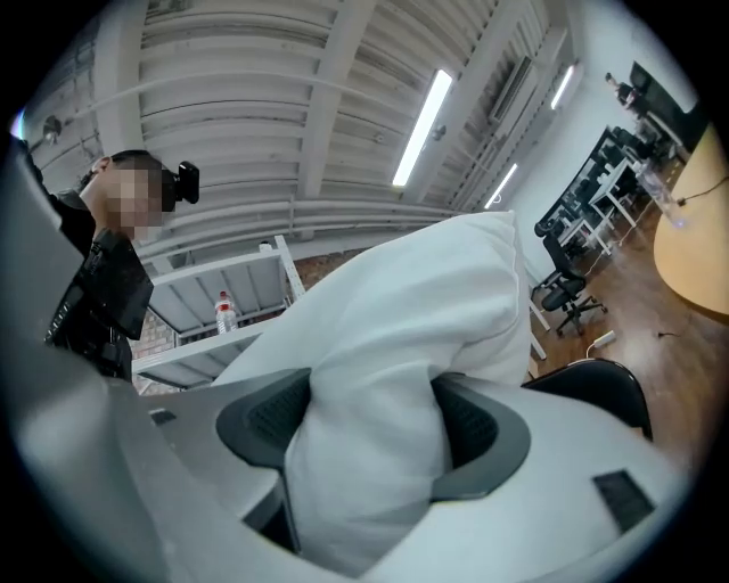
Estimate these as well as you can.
[request] Estimate how far from the lens the spot at pixel (347,195) is.
[1] 4.5 m
[2] 2.2 m
[reply] 2
[request] The spot at pixel (411,193) — depth?
[1] 2.5 m
[2] 3.6 m
[3] 5.4 m
[4] 8.0 m
[reply] 1
[request] How far off is the spot at pixel (381,228) from the spot at pixel (271,282)?
[1] 1.4 m
[2] 3.2 m
[3] 2.1 m
[reply] 3
[request] camera to the spot at pixel (271,282) distance pls
[1] 0.5 m
[2] 2.4 m
[3] 0.2 m
[4] 1.1 m
[reply] 4
